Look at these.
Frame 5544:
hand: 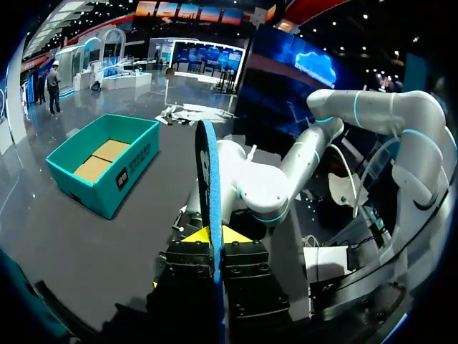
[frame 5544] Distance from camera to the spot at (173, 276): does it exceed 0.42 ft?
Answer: no
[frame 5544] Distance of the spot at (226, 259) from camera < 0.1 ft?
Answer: no
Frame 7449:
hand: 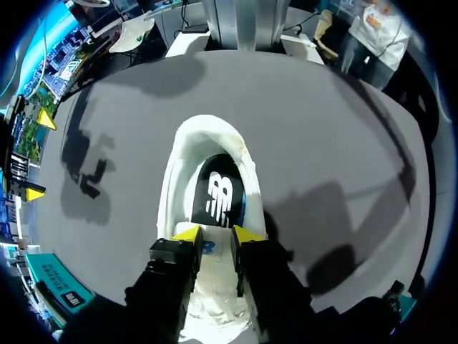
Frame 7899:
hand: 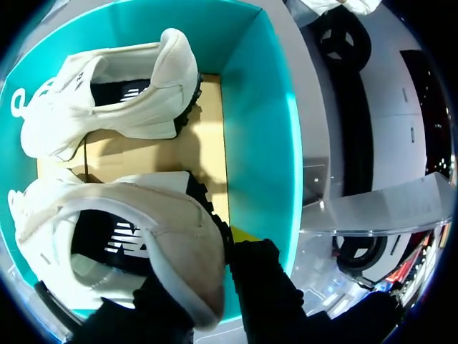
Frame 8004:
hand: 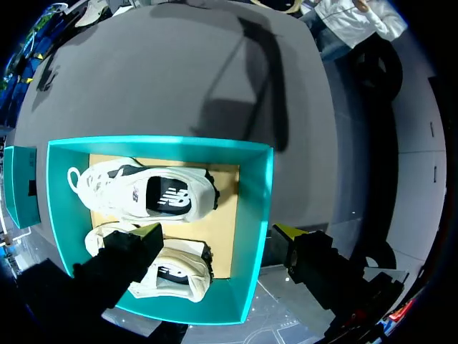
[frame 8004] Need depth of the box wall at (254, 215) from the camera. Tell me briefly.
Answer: The depth is 0.6 ft.
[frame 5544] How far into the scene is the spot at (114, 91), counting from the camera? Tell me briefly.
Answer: Looks like 11.8 ft.
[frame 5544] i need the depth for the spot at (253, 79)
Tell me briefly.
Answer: Its depth is about 5.4 ft.
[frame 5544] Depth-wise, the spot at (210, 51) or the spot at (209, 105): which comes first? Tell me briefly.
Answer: The spot at (209, 105) is nearer the lens.
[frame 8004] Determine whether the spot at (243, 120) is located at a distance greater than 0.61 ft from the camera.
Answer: yes
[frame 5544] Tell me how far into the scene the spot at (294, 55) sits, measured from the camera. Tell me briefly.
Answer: 4.4 ft.
